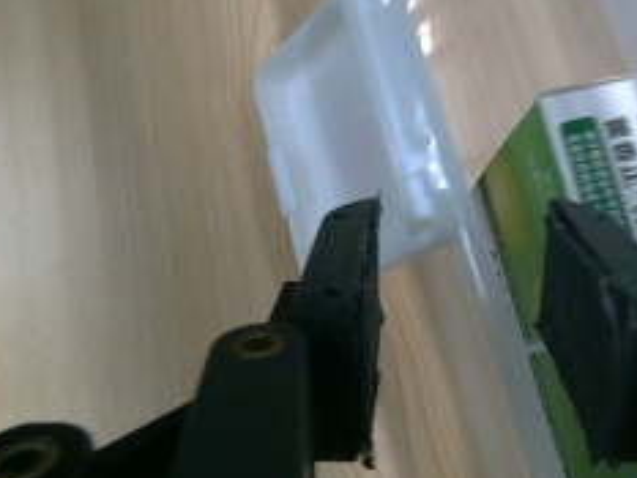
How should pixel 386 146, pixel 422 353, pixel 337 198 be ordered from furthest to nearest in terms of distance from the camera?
pixel 422 353
pixel 337 198
pixel 386 146

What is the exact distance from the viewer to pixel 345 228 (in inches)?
3.74

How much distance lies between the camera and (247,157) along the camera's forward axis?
0.745 feet

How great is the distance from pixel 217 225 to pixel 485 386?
11.1 centimetres

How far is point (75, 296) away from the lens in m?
0.219

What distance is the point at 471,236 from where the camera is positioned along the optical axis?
0.396ft

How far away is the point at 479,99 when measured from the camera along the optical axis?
8.90 inches

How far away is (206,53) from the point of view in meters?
0.238

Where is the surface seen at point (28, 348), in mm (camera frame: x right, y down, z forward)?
(-95, 36, 216)

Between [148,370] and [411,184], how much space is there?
0.429 ft

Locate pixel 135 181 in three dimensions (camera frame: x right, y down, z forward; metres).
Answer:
(-0.065, -0.021, 0.227)

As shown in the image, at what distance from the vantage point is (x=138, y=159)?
22.9cm

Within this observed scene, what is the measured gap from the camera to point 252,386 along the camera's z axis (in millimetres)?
65

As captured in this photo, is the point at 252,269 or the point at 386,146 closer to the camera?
the point at 386,146

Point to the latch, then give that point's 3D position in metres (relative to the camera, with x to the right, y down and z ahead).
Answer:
[400,86], at (0.017, -0.032, 0.124)

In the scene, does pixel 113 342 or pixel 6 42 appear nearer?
pixel 113 342

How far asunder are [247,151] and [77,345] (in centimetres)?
8.8
